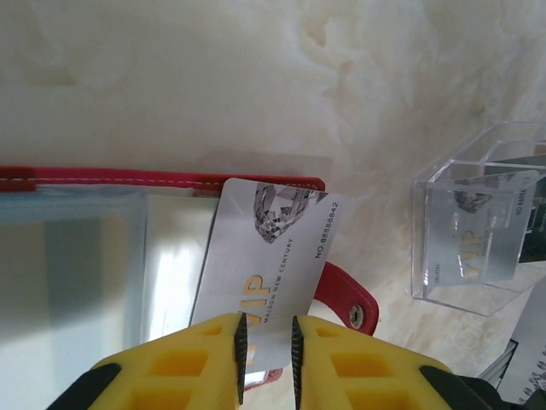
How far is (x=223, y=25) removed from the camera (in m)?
0.10

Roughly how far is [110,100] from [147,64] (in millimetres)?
14

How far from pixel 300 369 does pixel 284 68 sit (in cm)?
9.6

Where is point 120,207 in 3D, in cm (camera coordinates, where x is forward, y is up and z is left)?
(9.8, 0.0, 4.3)

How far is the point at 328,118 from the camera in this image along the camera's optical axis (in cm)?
13.9

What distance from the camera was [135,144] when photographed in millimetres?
98

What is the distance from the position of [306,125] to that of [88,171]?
0.08 m

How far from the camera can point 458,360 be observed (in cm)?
39.4

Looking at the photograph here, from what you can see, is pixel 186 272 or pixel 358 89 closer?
pixel 186 272

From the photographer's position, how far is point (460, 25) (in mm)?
172

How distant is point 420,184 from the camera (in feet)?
0.65

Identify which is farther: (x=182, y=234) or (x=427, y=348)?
(x=427, y=348)

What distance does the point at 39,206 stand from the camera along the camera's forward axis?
86 millimetres

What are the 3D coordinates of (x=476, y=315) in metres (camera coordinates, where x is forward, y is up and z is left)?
(0.375, -0.122, -0.236)

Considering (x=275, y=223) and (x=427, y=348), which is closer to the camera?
(x=275, y=223)

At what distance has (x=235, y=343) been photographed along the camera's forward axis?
3.06 inches

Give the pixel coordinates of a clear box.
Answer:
(435, 256)

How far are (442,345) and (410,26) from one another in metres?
0.31
